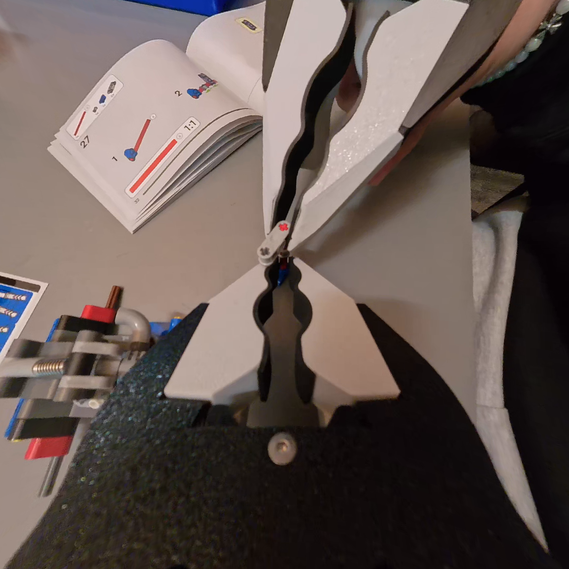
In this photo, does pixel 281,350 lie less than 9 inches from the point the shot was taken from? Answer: Yes
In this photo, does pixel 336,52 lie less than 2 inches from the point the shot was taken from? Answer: No
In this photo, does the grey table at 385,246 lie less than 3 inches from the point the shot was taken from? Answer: No
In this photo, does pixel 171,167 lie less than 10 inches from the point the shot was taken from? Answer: Yes
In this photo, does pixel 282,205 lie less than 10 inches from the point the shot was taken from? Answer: Yes
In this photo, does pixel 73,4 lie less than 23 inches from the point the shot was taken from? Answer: Yes
